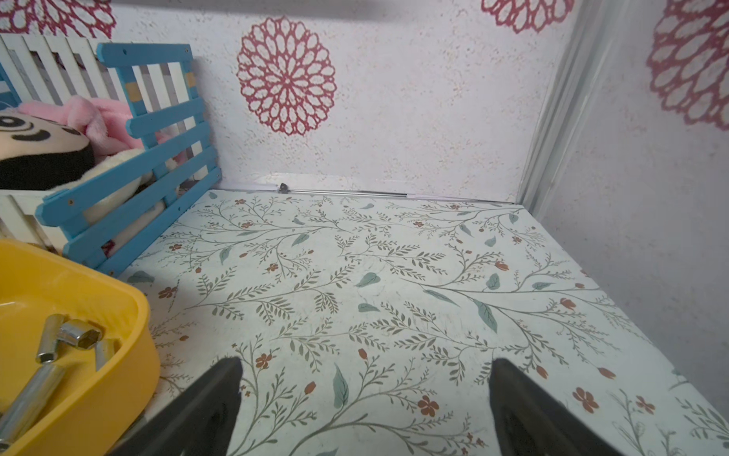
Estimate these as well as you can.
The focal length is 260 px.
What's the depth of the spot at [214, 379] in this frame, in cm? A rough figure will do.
Roughly 8 centimeters.
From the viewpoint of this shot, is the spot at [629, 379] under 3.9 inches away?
No.
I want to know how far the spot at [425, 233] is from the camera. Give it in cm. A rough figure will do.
Roughly 39 centimeters.
